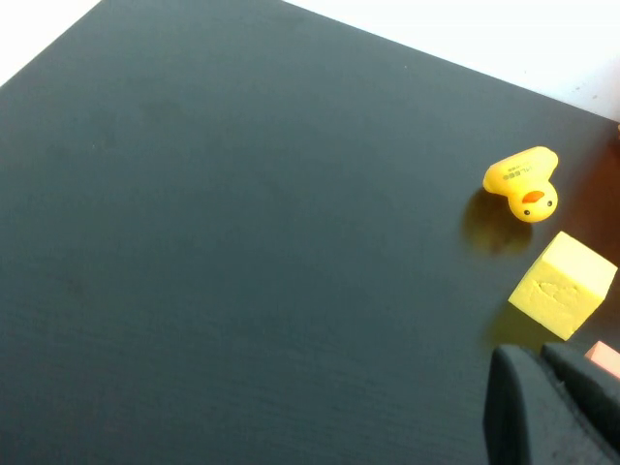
**i need the depth for pixel (506,39)
Tell me briefly.**
The estimated depth of pixel (506,39) from the camera is 0.554 meters.

**Which one is farther, camera-wise: pixel (328,358) or pixel (216,100)? Tell me briefly.**
Comparing how far pixel (328,358) and pixel (216,100) are from the camera, the farther is pixel (216,100).

**Depth-wise, which is further back, pixel (377,70) or pixel (314,159)? Tell me briefly.**
Of pixel (377,70) and pixel (314,159), the more remote from the camera is pixel (377,70).

**I'm wondering how far pixel (562,395) is from pixel (377,70). Tell me briefly.**
A straight line from pixel (377,70) to pixel (562,395) would be 0.455 meters long.

**I want to know how far pixel (506,39) is from pixel (390,97). Tell me briefly.**
The distance of pixel (506,39) from pixel (390,97) is about 0.157 meters.

